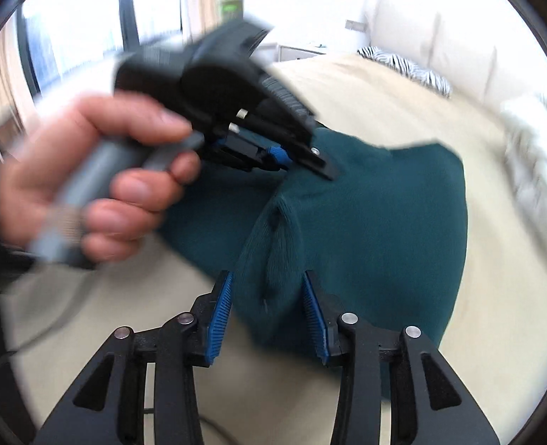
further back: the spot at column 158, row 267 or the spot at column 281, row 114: The spot at column 158, row 267
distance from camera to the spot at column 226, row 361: 12.6 centimetres
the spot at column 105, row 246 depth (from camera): 9.2 centimetres
